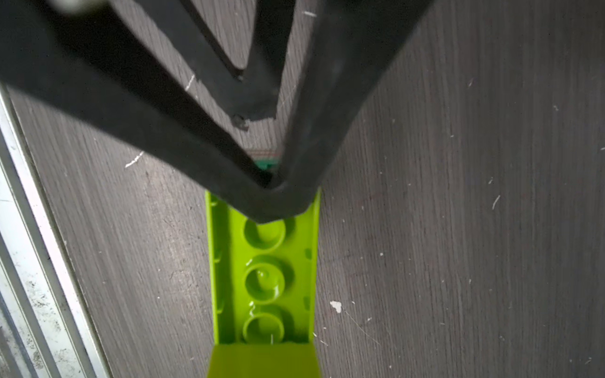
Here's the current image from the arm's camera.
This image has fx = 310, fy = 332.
- Distance of the lime oblong brick located at (264, 278) from the lens in metres? Roughly is fine.
= 0.09
- Range to point (312, 200) in metres? Roughly is fine.
= 0.08
- How far is it from point (187, 226) over to the lime oblong brick located at (264, 278) in metres? Roughly is fine.
= 0.14
